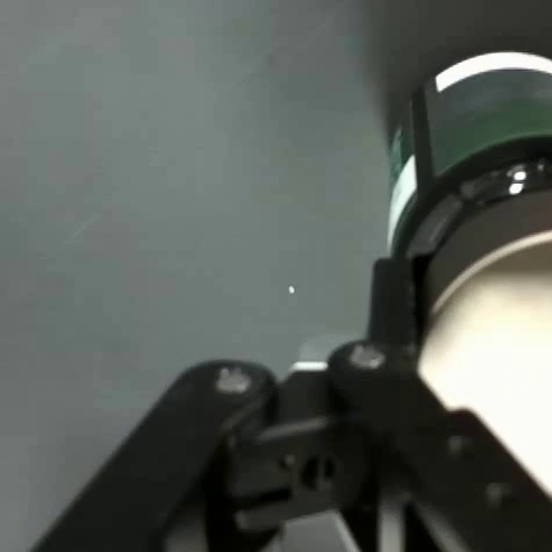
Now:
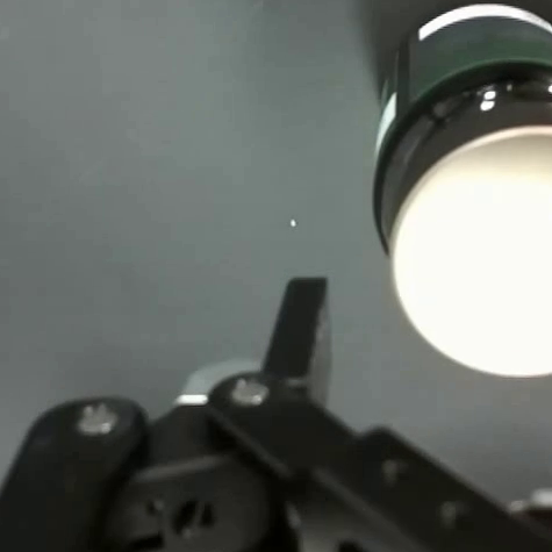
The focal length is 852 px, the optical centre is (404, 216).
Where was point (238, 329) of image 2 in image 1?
hidden
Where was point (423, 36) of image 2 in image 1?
[441, 88]
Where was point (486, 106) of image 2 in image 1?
[516, 189]
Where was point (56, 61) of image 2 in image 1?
[45, 115]
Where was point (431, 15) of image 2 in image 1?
[448, 61]
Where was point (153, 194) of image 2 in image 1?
[148, 254]
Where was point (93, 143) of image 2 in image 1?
[84, 201]
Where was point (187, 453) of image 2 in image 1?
on the gripper
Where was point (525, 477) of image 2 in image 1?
hidden
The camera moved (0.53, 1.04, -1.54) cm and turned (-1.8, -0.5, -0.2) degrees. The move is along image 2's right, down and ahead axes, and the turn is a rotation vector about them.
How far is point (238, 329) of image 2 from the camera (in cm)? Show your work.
In image 1: hidden, so can't triangulate
Estimated depth ≈ 30.9 cm
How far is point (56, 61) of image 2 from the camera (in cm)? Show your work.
In image 1: (45, 115)
Lens distortion: small
Corrected for the turn = (45, 115) rotated by (1.8, 0.5, 0.2) degrees = (53, 87)
Disparity in y = 87 - 61 = 26 px
Pixels from centre = 87 - 216 = -129 px
Depth = (focal length · move down - pixels from centre · move ahead) / disparity = (852 · 1.04 - (-129) · (-1.54)) / 26 = (886.08 - 198.66) / 26 = 687.42 / 26 = 26.4 cm
